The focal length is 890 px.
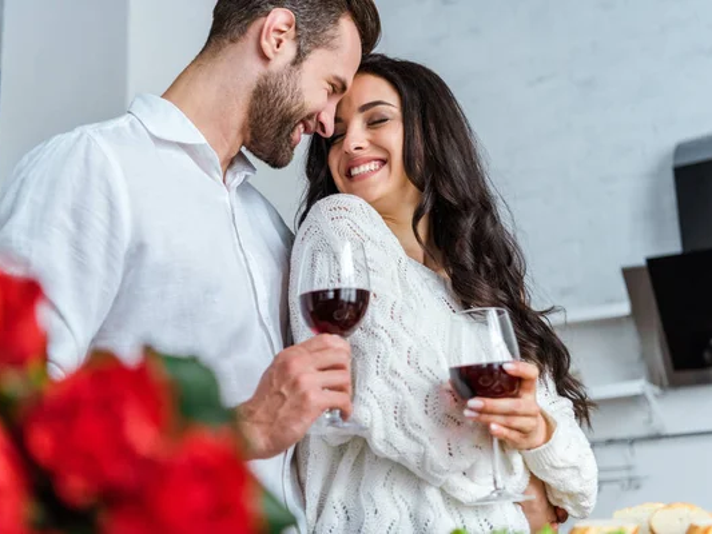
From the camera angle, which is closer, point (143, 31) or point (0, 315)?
point (0, 315)

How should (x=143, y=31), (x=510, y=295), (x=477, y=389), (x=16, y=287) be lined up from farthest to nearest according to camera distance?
(x=143, y=31), (x=510, y=295), (x=477, y=389), (x=16, y=287)

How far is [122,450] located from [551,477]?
123 centimetres

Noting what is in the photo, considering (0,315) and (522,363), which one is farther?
(522,363)

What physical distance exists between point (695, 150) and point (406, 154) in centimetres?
257

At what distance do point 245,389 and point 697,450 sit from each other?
9.75 ft

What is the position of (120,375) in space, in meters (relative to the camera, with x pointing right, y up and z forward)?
(-0.07, -0.03, 0.25)

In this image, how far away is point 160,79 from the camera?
301cm

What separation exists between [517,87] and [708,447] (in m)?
2.02

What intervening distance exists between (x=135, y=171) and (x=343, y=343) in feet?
1.77

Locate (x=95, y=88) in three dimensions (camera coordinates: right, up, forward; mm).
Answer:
(-846, 579, 2899)

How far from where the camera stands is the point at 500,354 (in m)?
1.12

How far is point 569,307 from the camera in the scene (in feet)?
13.9

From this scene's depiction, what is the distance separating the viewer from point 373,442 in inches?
49.5

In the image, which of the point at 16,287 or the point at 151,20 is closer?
the point at 16,287

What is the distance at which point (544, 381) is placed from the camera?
161cm

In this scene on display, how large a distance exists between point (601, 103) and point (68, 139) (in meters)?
3.48

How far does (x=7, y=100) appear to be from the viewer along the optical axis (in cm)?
302

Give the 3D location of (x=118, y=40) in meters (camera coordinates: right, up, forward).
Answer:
(-0.77, 0.73, 2.89)

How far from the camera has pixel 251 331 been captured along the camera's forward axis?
57.1 inches

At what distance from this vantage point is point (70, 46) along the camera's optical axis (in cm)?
295

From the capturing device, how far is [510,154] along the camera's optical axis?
179 inches

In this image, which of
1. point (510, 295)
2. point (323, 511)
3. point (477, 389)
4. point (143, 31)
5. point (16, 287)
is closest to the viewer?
point (16, 287)
